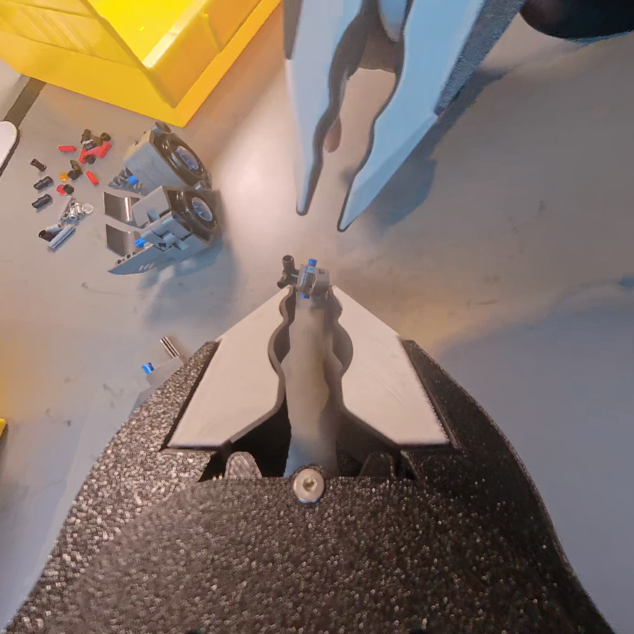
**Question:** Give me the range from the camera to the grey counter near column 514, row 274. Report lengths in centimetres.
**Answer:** 15.0 centimetres.

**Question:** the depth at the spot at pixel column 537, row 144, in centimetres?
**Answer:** 17.0 centimetres.

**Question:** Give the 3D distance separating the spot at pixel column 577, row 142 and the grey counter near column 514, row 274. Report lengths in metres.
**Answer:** 0.100 metres.

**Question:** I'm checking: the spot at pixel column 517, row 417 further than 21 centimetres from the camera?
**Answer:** No.

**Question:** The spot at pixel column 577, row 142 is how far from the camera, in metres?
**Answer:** 0.166 metres.

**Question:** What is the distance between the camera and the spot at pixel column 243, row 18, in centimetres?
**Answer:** 21.4 centimetres.

